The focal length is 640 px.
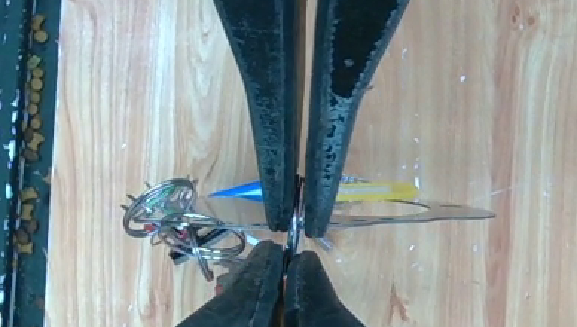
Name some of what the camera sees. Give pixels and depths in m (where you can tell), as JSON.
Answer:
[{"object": "blue key", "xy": [243, 192], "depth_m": 0.371}, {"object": "yellow key", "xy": [381, 189], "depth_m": 0.381}, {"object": "keyring", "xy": [165, 207]}]

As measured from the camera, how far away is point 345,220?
0.375 m

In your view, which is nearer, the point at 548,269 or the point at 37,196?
the point at 37,196

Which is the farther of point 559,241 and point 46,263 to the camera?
point 559,241

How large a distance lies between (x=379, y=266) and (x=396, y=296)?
0.021 metres

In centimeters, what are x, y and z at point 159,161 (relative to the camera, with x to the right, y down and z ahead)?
(-7.3, -0.1, 36.7)

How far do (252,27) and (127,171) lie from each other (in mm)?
278

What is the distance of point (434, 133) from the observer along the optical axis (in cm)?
38.6

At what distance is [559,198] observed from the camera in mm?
394

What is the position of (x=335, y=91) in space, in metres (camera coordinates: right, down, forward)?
(0.008, -0.012, 0.108)

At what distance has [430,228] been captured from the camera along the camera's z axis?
0.384 metres

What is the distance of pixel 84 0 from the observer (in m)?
0.365

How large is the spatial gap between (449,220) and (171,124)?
17.6 centimetres

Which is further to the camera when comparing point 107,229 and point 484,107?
point 484,107

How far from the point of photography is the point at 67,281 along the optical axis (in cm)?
36.0

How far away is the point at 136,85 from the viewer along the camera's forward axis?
367 mm

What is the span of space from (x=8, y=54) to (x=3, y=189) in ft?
0.246

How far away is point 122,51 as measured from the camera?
36.7 cm
